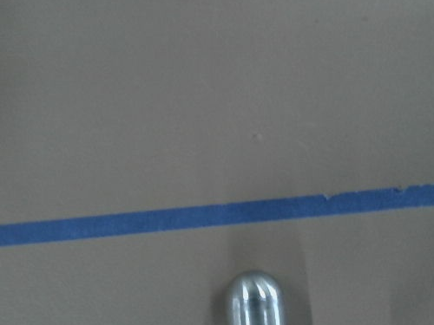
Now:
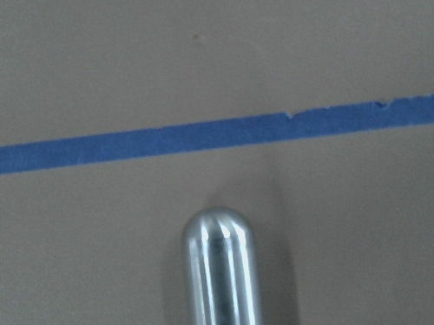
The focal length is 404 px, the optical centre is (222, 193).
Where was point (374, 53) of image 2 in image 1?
[392, 151]
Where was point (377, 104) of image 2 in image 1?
[395, 190]
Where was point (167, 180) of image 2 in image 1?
[229, 245]
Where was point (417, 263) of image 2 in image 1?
[427, 316]
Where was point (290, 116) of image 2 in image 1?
[327, 197]
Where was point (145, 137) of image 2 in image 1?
[212, 211]
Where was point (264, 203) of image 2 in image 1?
[305, 265]
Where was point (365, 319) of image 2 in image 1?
out of view
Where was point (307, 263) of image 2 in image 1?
[339, 315]
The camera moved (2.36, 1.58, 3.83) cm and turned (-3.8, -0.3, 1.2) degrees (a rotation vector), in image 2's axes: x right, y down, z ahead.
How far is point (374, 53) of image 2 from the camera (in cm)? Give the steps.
Same point in image 1: (392, 151)
Lens distortion: small
Corrected for the turn = (392, 151) rotated by (3.8, 0.3, -1.2) degrees = (395, 120)
Disparity in y = 120 − 53 = 67 px
Pixels from centre = 120 − 193 = -73 px
Depth = (focal length × move down − pixels from centre × move ahead) ÷ disparity = (404 × 1.58 − (-73) × 3.83) ÷ 67 = (638.32 − (-279.59)) ÷ 67 = 917.91 ÷ 67 = 13.7 cm
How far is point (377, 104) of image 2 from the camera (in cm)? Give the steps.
Same point in image 1: (395, 190)
Lens distortion: small
Corrected for the turn = (395, 190) rotated by (3.8, 0.3, -1.2) degrees = (398, 159)
Disparity in y = 159 − 104 = 55 px
Pixels from centre = 159 − 193 = -34 px
Depth = (focal length × move down − pixels from centre × move ahead) ÷ disparity = (404 × 1.58 − (-34) × 3.83) ÷ 55 = (638.32 − (-130.22)) ÷ 55 = 768.54 ÷ 55 = 14.0 cm
